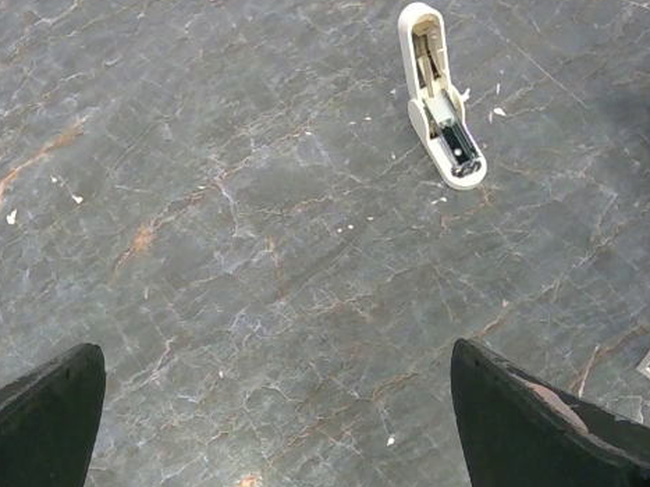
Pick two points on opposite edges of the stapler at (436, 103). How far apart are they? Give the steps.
Actual size ≈ 11.2 cm
Edge pixels: (407, 7), (463, 190)
Size in the image = √((463 − 407)² + (190 − 7)²) = 191 px
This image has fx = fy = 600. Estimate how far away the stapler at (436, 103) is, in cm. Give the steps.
Depth = focal length × actual size ÷ size in the image = 600 × 11.2 ÷ 191 = 35.2 cm
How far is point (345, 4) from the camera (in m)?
0.426
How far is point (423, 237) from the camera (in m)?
0.373
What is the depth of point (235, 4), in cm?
43.6
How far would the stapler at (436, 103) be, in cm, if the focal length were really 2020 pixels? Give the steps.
Depth = focal length × actual size ÷ size in the image = 2020 × 11.2 ÷ 191 = 118.5 cm
